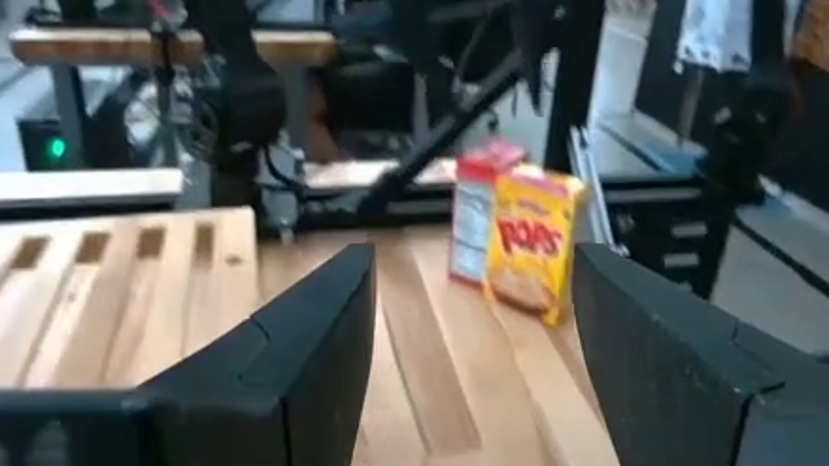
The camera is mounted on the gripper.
- Is 20 cm more than the distance from the fingertips to the yellow box near [539, 197]?
(A) Yes
(B) No
- (B) No
